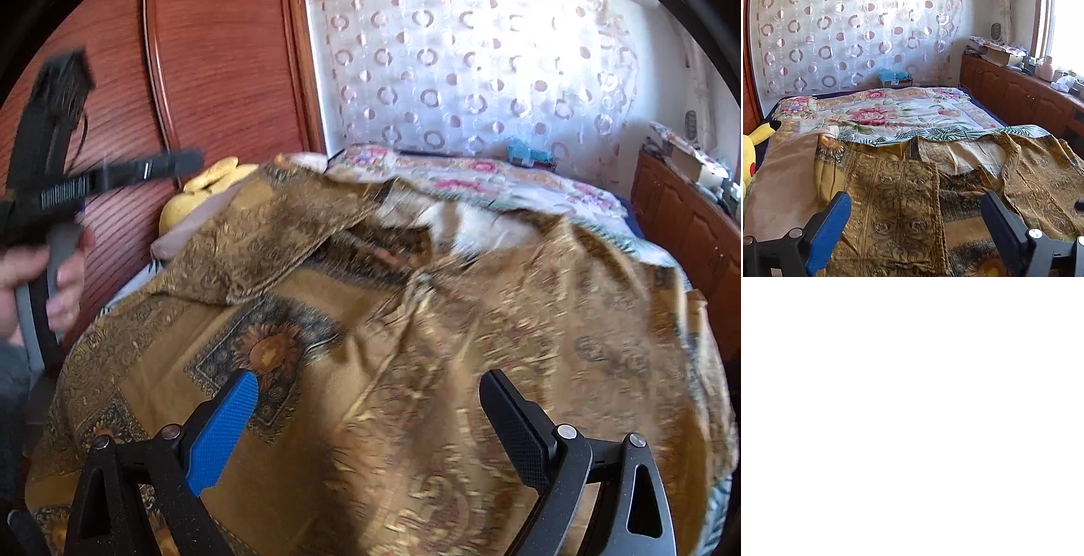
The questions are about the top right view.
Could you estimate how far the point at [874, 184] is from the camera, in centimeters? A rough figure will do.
~25 centimeters
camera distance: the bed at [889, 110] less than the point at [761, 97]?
yes
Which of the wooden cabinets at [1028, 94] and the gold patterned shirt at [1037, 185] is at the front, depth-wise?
the gold patterned shirt
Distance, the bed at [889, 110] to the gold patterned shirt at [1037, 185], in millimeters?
~966 millimeters
